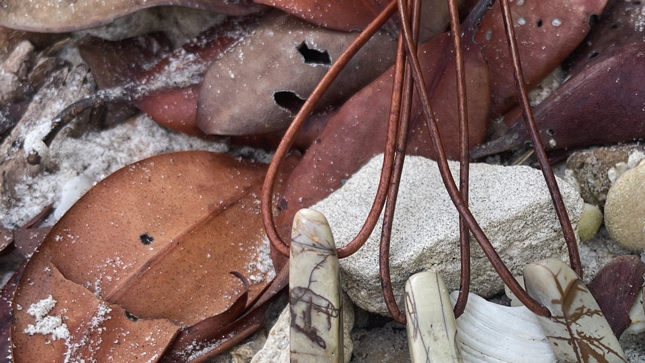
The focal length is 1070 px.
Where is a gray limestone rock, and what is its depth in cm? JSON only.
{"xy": [438, 227], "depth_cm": 18.4}
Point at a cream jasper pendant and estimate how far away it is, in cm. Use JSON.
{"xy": [315, 346], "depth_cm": 16.9}
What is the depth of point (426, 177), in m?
0.193
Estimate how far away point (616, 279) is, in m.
0.186
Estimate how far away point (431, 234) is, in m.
0.183
